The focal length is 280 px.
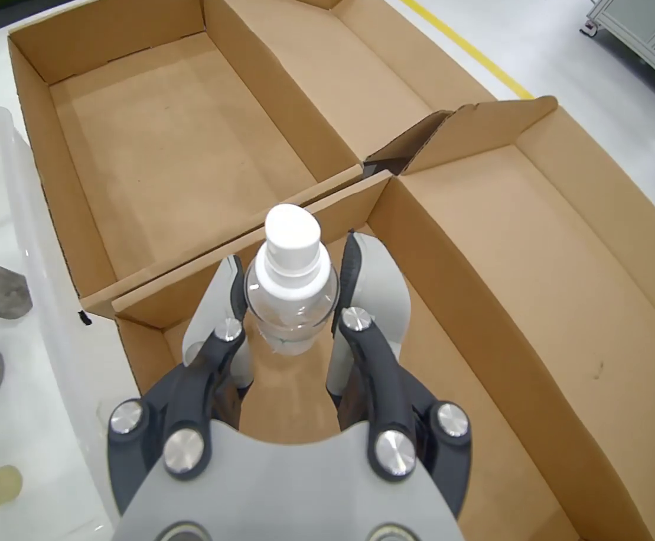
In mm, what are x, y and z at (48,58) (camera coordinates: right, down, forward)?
(-302, -230, 247)

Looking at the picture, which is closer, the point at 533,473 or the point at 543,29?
the point at 533,473

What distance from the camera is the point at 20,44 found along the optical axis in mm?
220

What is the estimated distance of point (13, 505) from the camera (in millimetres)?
164

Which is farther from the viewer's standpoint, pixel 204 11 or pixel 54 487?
pixel 204 11

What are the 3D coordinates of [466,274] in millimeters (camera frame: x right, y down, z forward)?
(96, 3, 203)

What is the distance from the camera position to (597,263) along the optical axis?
0.875ft

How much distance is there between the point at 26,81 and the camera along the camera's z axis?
21.5 centimetres

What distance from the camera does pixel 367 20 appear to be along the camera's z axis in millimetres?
376

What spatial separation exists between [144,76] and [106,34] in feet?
0.190

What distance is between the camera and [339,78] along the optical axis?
263mm

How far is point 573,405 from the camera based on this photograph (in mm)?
179

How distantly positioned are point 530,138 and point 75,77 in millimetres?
523

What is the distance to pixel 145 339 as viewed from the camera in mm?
183

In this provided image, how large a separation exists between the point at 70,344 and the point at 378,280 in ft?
0.479

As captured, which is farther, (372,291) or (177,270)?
(177,270)

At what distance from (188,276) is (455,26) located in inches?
80.92
